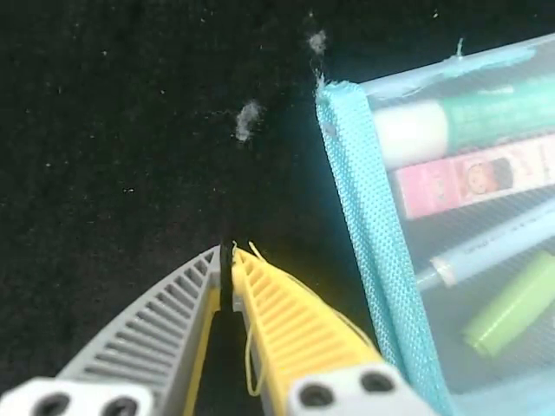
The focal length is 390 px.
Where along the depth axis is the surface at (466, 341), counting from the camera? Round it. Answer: The depth of the surface at (466, 341) is 0.14 m.
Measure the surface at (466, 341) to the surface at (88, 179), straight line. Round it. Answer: Straight-line distance, the surface at (466, 341) to the surface at (88, 179): 0.14 m.
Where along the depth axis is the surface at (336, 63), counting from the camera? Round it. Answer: The surface at (336, 63) sits 0.15 m from the camera.
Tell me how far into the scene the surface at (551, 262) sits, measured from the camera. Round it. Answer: From where the picture was taken, the surface at (551, 262) is about 0.14 m away.
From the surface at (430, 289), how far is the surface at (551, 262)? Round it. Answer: Going straight from the surface at (430, 289) to the surface at (551, 262) covers 0.05 m.
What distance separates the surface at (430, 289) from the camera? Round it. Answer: The surface at (430, 289) sits 0.14 m from the camera.
